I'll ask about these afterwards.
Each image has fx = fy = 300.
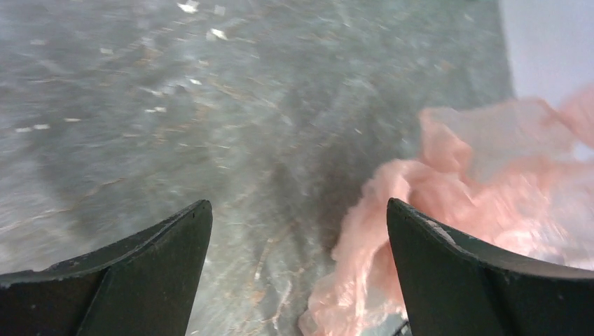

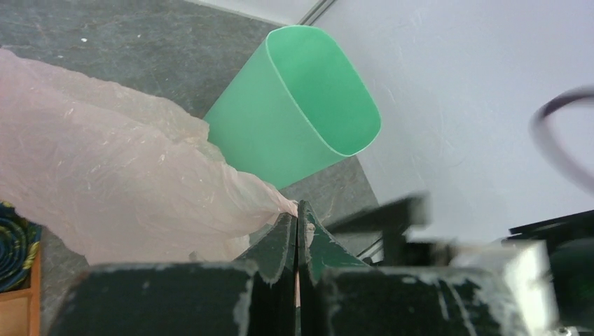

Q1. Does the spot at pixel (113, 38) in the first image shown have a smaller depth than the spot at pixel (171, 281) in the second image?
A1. No.

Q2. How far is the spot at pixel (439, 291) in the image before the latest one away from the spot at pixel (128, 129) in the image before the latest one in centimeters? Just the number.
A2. 18.4

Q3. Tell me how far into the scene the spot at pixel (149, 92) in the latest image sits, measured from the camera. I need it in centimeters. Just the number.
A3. 53.8

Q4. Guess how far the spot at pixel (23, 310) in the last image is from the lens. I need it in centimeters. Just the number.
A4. 32.0

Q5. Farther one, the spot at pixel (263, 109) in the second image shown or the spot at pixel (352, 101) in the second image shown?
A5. spot at pixel (352, 101) in the second image shown

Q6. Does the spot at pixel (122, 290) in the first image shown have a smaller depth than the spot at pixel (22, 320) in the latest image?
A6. Yes.

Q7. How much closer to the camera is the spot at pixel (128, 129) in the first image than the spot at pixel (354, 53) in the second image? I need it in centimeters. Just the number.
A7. 74.2

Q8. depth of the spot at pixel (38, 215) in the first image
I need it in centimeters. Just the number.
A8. 15.7

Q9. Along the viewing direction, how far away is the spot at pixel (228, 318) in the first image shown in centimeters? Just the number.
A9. 21.7

